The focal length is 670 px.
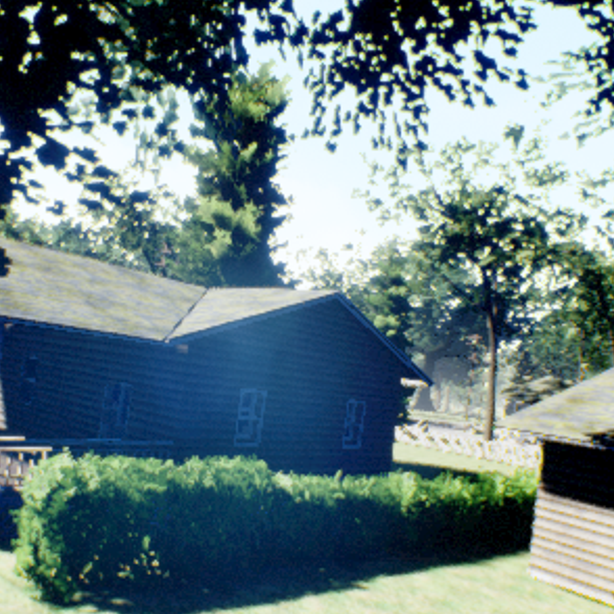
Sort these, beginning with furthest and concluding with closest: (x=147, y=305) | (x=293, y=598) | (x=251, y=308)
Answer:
(x=251, y=308), (x=147, y=305), (x=293, y=598)

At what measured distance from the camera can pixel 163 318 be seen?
16.8 metres

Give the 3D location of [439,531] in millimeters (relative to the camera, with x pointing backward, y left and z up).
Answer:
(-18137, -3434, -6005)

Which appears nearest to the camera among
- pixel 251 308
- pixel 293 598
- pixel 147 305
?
pixel 293 598

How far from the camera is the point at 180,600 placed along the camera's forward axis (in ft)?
37.0

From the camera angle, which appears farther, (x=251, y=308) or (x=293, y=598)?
(x=251, y=308)

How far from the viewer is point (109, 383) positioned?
18203 mm

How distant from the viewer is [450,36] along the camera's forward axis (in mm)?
10714

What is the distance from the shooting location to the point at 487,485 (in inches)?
778

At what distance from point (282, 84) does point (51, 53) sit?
3248 cm

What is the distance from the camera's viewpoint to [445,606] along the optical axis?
13.5 m

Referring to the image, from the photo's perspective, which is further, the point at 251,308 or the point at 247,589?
the point at 251,308

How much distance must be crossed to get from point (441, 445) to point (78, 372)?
3595cm

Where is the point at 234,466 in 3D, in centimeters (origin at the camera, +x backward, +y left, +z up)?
(-1414, 160, -344)

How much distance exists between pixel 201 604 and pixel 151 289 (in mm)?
10375

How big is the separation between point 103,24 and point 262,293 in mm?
15620

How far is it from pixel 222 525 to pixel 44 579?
11.3 ft

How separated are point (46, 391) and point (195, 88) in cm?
1334

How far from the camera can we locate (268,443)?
18.8 meters

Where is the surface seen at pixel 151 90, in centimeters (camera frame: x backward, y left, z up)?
(-645, 154, 210)

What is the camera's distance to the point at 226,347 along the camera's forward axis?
17.4m

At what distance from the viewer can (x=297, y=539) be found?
14253 millimetres
